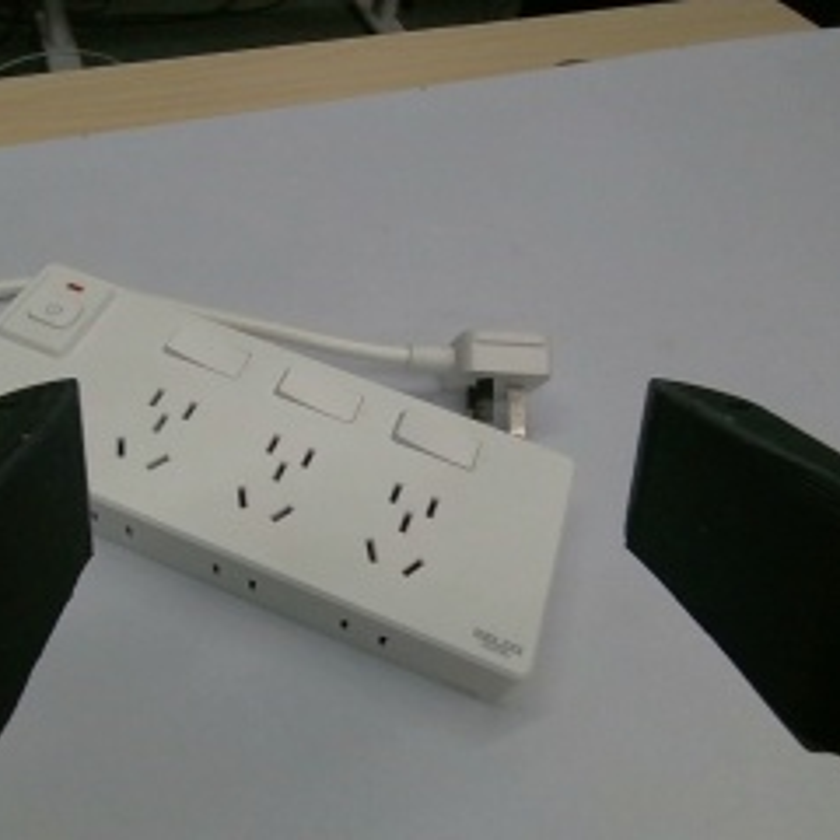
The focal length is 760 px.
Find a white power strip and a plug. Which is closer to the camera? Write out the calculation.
White power strip: pixel (309, 488), depth: about 24.8 cm
Plug: pixel (498, 372), depth: about 28.0 cm
Comparison: 24.8 < 28.0
Answer: white power strip
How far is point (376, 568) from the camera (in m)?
0.233
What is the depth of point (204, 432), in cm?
25.6
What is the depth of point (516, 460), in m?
0.263
